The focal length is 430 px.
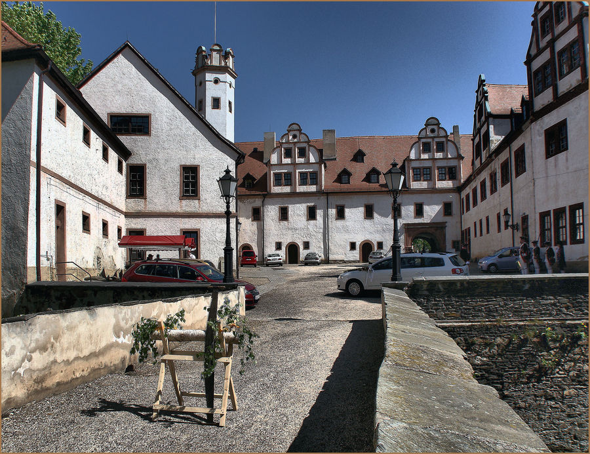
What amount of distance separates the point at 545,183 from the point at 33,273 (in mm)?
21762

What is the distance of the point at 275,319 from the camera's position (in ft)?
36.9

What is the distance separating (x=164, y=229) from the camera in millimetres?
25391

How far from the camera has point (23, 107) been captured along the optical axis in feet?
46.0

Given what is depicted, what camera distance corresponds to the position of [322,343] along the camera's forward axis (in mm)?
7980

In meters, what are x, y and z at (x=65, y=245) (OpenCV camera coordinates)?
(-8.69, 0.68, 16.31)

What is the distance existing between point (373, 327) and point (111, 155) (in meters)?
18.2

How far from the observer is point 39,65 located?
47.0ft

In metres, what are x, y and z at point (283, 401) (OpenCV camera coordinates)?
(-0.13, 1.92, 4.73)

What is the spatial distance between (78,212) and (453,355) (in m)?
16.9

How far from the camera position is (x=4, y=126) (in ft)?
45.6

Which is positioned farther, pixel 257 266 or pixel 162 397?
pixel 257 266

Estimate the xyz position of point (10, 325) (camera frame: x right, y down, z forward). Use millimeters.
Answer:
(-2760, 952, 4180)

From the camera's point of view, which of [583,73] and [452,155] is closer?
[583,73]

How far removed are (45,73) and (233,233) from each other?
1727 centimetres

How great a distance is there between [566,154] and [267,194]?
95.8 feet

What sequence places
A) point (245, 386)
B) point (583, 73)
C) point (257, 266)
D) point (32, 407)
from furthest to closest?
point (257, 266)
point (583, 73)
point (245, 386)
point (32, 407)

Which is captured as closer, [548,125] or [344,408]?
[344,408]

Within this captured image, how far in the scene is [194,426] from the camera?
399cm

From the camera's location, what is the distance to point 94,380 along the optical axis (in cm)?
545

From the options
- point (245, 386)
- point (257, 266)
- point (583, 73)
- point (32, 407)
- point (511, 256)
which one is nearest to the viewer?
point (32, 407)

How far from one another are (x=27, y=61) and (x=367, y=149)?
37.6 meters

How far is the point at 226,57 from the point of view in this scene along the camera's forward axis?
3447 centimetres
